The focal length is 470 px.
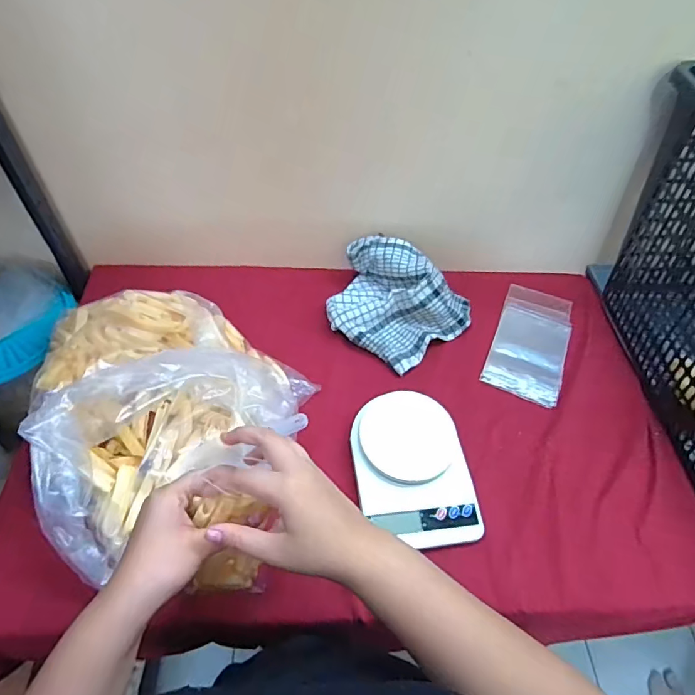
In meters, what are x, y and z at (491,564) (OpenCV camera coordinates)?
(0.151, 0.227, 0.489)

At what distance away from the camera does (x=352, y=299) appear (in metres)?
0.683

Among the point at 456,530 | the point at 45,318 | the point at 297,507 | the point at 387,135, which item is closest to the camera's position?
the point at 297,507

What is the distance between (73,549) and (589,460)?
56.7 centimetres

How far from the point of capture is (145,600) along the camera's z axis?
13.00 inches

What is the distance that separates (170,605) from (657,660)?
133.7cm

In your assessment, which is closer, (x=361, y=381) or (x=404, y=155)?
(x=361, y=381)

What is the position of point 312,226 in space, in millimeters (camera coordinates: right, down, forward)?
(-66, -223, 865)

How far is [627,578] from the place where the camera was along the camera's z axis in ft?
1.625

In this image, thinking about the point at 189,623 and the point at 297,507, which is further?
the point at 189,623

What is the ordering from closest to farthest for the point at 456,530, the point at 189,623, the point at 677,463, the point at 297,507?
the point at 297,507
the point at 189,623
the point at 456,530
the point at 677,463

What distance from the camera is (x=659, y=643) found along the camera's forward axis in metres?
1.220

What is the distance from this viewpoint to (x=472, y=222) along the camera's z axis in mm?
840

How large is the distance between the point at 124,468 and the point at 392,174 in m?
0.642

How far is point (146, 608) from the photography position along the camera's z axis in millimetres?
330

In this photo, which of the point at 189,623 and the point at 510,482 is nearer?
the point at 189,623

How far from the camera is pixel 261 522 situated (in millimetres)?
383

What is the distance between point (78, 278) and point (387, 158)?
0.547 m

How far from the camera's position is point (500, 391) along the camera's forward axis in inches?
24.78

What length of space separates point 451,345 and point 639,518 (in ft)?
0.993

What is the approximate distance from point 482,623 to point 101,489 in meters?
0.380

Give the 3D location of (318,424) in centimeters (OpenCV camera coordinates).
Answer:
(-3.5, 9.5, 57.6)

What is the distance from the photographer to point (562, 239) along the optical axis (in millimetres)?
795
